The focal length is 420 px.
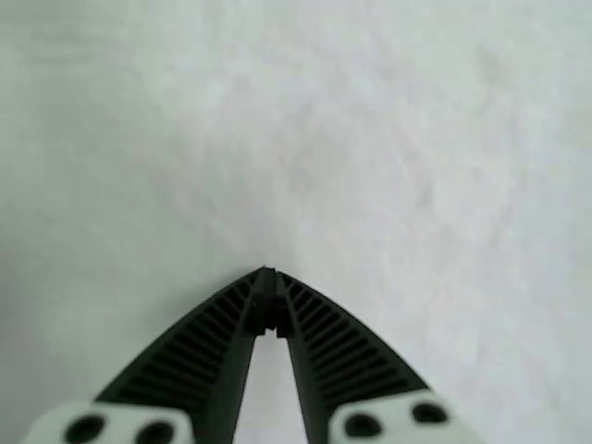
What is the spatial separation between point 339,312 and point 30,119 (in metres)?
0.107

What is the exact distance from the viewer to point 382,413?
0.074m

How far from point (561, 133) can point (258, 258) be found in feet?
0.305

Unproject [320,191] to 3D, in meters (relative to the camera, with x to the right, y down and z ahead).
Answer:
(0.007, -0.009, 0.123)

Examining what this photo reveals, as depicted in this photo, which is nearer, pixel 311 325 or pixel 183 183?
pixel 311 325

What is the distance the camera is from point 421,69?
116 millimetres

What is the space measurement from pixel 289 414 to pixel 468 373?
0.057 metres

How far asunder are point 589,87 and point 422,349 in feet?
0.288

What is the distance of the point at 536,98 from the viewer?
0.116 meters

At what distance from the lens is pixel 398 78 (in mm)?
117

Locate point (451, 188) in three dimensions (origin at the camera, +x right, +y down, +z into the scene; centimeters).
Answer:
(4.5, -1.0, 12.1)

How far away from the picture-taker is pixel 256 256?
0.127m

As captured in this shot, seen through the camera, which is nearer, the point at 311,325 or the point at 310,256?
the point at 311,325

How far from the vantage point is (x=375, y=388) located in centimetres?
8.3

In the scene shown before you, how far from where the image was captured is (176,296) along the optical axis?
5.15 inches

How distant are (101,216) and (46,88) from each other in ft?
0.133

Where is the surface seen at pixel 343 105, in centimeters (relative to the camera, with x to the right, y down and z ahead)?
(1.4, -3.3, 11.9)

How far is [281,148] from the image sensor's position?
0.400 ft

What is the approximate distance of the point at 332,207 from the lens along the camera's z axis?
12.3 centimetres
